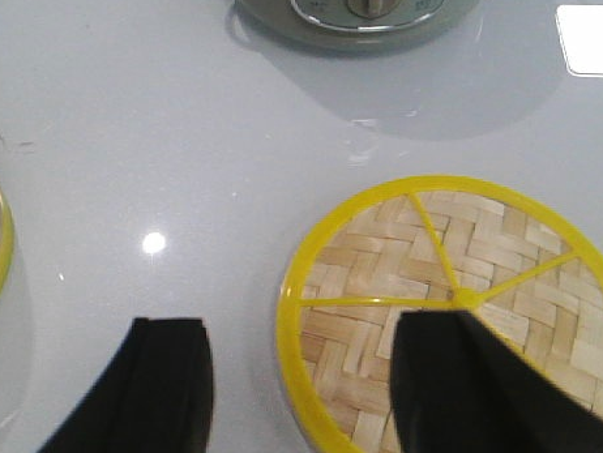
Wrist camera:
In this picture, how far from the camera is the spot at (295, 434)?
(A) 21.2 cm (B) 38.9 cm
B
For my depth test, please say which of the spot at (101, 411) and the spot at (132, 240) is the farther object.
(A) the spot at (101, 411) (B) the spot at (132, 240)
B
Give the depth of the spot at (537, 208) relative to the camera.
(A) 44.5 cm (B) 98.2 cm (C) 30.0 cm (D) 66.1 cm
A
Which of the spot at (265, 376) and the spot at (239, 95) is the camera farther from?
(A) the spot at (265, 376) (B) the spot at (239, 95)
B
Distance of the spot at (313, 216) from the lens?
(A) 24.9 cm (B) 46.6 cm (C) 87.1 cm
B
